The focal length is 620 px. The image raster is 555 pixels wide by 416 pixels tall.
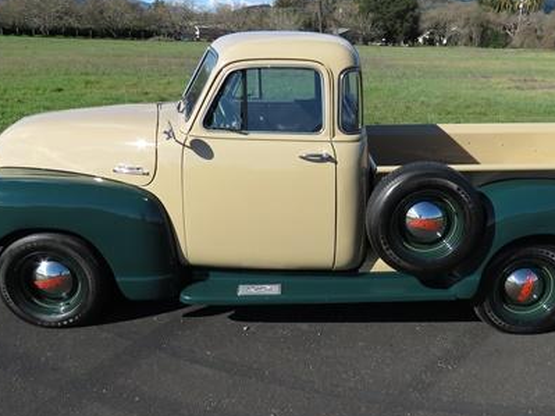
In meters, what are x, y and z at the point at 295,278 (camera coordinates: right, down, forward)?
(0.12, 0.45, 3.97)

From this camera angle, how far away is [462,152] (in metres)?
5.30

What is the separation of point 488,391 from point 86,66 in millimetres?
28203

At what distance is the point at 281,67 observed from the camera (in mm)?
3865

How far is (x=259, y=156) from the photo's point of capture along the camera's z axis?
3.75 metres

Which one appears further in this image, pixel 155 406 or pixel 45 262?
pixel 45 262

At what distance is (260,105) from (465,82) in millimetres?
21726

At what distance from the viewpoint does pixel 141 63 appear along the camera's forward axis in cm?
3214

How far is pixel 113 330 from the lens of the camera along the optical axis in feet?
13.4

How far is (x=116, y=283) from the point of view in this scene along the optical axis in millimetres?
4090

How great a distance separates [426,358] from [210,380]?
4.27 feet

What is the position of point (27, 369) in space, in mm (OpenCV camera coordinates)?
(-1426, 920, 3644)

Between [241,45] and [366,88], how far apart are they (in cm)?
1633

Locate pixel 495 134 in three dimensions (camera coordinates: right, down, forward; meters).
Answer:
(1.91, -0.65, 5.27)

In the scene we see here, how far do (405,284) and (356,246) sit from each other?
40 centimetres

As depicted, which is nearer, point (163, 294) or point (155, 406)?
point (155, 406)

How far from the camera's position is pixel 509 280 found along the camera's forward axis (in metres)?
3.94

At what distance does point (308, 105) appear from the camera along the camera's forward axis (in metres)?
3.89

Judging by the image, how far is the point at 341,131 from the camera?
3754 millimetres

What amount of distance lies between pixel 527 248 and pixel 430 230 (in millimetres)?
691
